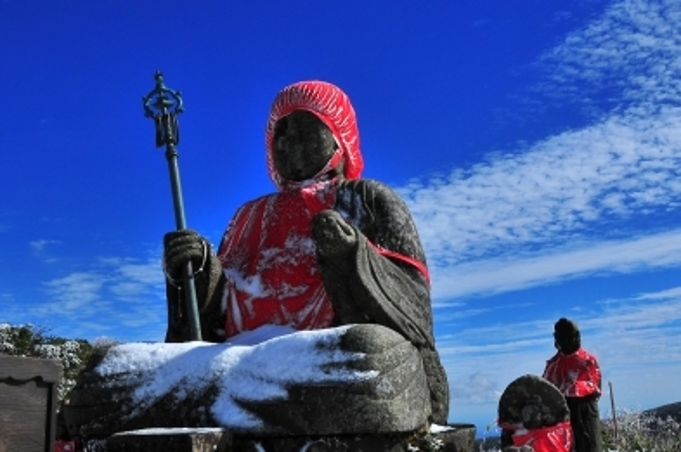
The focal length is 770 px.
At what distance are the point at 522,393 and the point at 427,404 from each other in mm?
495

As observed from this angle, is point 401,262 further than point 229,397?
Yes

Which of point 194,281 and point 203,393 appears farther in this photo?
point 194,281

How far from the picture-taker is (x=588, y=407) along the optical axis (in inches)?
218

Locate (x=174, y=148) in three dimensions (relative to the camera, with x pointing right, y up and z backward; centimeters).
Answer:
(-110, 51, -501)

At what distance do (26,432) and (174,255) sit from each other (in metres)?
2.21

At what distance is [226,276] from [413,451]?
2.10 m

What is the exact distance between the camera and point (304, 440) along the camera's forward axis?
12.2ft

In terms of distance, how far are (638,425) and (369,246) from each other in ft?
32.0

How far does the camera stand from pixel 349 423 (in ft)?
11.8

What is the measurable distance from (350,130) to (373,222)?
990mm

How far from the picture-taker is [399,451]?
12.3ft

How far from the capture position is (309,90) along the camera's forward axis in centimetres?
552

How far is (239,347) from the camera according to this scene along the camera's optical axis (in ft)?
13.4

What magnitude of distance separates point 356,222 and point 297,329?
803 mm

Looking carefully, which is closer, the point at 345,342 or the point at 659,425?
the point at 345,342

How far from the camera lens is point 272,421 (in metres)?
3.73

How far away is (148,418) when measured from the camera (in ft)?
13.1

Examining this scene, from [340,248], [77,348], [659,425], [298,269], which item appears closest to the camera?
[340,248]

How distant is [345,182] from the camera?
17.2 feet

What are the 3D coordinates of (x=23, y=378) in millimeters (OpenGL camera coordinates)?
(-1158, -556, -2716)

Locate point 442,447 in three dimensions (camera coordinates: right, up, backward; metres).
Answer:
(0.52, -1.13, -3.90)

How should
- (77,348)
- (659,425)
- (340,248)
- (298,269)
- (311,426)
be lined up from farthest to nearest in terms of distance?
(77,348)
(659,425)
(298,269)
(340,248)
(311,426)
